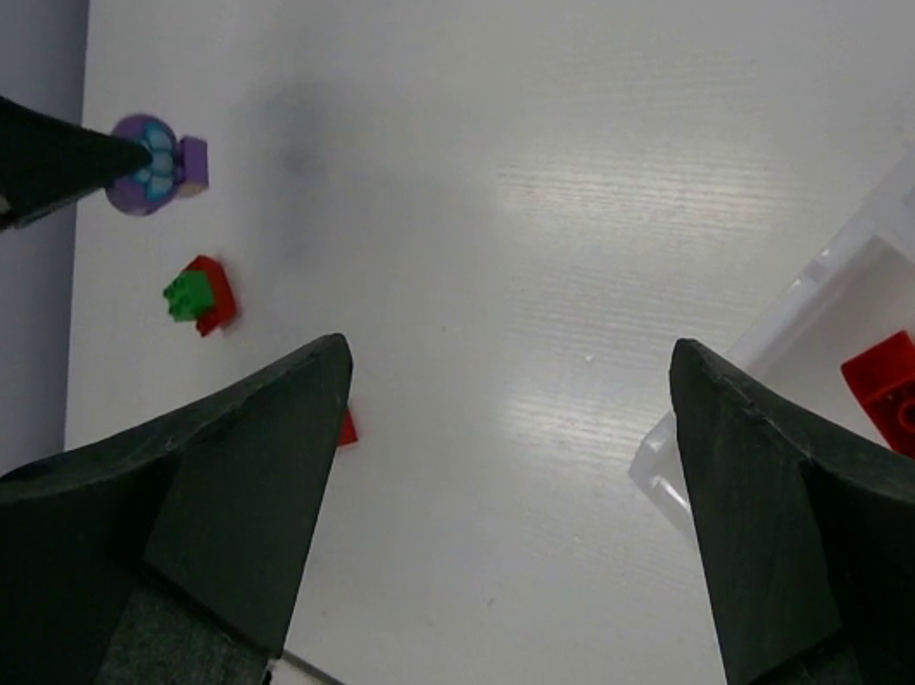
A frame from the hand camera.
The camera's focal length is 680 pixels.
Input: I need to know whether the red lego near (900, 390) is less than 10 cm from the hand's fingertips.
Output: No.
